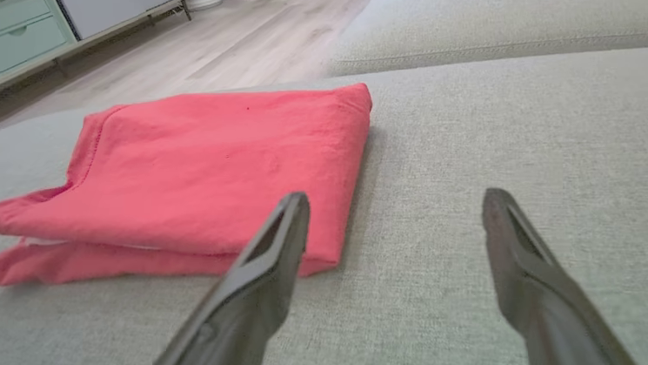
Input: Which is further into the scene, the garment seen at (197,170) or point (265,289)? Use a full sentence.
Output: Of the garment seen at (197,170) and point (265,289), the one with the larger depth is the garment seen at (197,170).
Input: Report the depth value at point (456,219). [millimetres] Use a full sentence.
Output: The z-distance from the camera to point (456,219) is 220 millimetres.
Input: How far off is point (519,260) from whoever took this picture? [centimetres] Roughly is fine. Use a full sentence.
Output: The estimated depth of point (519,260) from the camera is 8 centimetres.
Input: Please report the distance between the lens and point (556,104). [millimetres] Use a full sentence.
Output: Seen from the camera, point (556,104) lies at a depth of 288 millimetres.
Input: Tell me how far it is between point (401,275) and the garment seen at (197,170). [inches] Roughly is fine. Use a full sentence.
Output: Going straight from point (401,275) to the garment seen at (197,170) covers 5 inches.
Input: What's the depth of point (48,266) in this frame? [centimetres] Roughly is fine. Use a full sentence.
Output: Measured from the camera, point (48,266) is 27 centimetres away.
